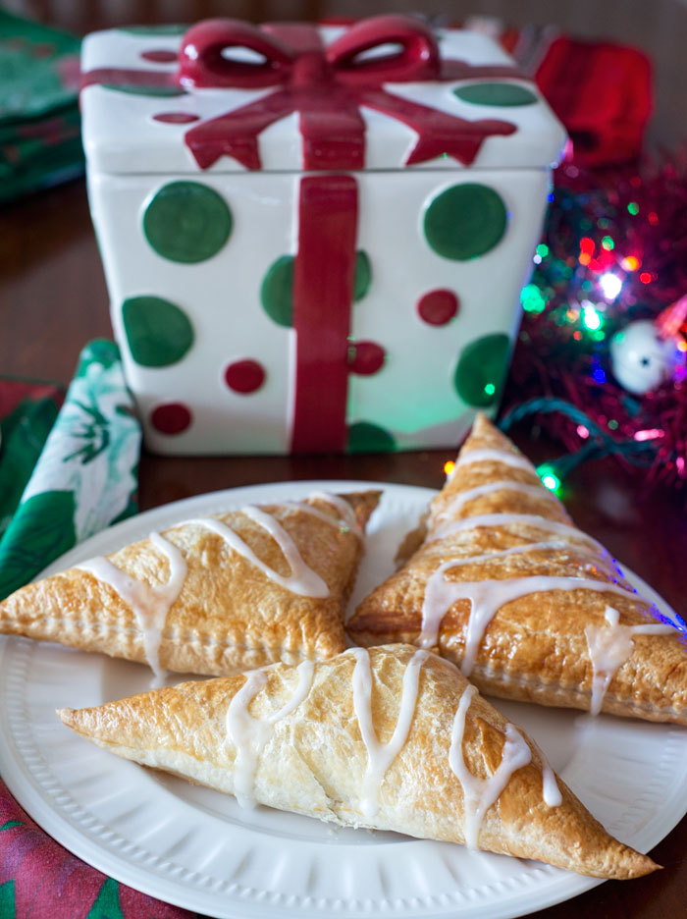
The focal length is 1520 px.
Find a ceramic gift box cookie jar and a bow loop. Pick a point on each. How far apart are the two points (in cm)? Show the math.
Ceramic gift box cookie jar: pixel (313, 228), depth ≈ 56.0 cm
Bow loop: pixel (226, 67), depth ≈ 57.8 cm
Offset in the image plane ≈ 7.2 cm
Depth offset = 57.8 - 56.0 = 1.8 cm
Straight-line distance = sqrt(offset in the image plane^2 + depth offset^2) = sqrt(7.2^2 + 1.8^2) = 7.4 cm
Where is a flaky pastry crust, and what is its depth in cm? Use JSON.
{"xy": [338, 758], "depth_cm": 45.5}
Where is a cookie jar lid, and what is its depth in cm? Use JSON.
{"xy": [309, 98], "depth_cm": 56.5}
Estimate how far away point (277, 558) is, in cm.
51.1
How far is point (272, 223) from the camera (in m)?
0.559
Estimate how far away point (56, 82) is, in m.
0.798
